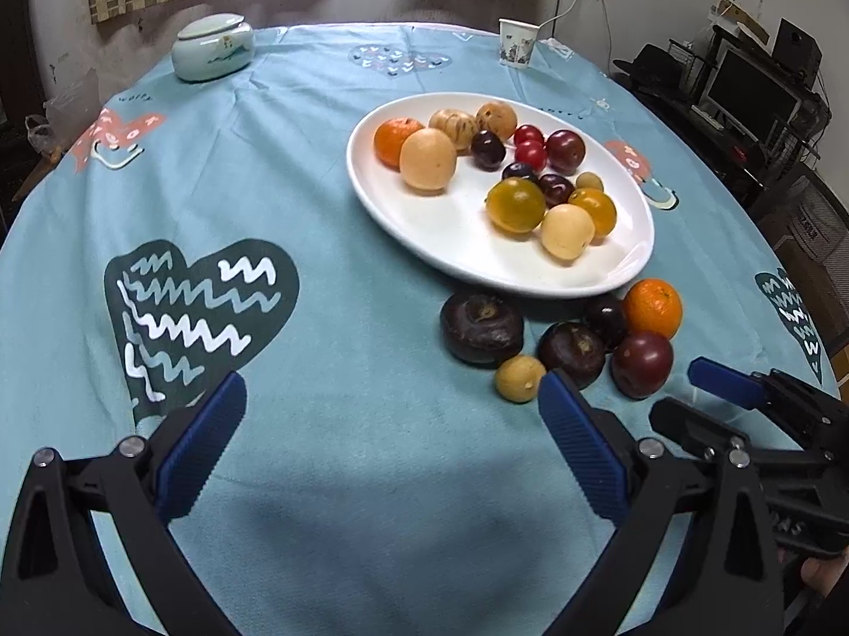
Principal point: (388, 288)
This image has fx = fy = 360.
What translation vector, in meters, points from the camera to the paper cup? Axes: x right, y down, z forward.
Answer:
(0.213, -0.391, 0.494)
